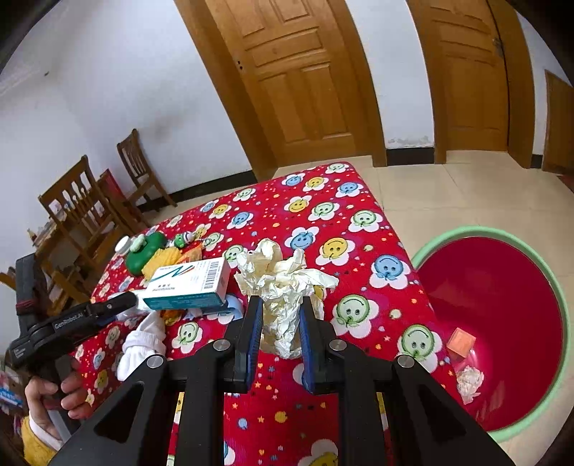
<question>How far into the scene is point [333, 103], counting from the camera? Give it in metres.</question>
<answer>About 1.276 metres.</answer>
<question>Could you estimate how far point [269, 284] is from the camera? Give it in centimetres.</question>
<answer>About 12.1 centimetres.</answer>
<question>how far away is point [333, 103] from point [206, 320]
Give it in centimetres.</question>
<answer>About 156.1 centimetres.</answer>
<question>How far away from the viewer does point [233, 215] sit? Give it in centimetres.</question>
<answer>About 33.8 centimetres.</answer>
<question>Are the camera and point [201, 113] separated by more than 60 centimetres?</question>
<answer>Yep.</answer>
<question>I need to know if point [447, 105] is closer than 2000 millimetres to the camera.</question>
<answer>Yep.</answer>
